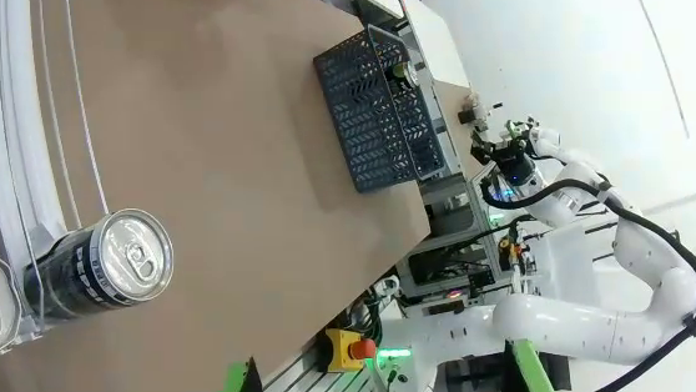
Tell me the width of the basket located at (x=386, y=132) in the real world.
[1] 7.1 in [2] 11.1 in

1

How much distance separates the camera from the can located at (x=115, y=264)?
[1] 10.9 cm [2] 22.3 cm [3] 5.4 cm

2

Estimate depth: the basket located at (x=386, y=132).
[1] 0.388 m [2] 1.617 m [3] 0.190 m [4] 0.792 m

4

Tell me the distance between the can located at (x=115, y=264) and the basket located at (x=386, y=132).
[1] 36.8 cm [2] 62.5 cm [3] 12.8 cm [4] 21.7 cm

2

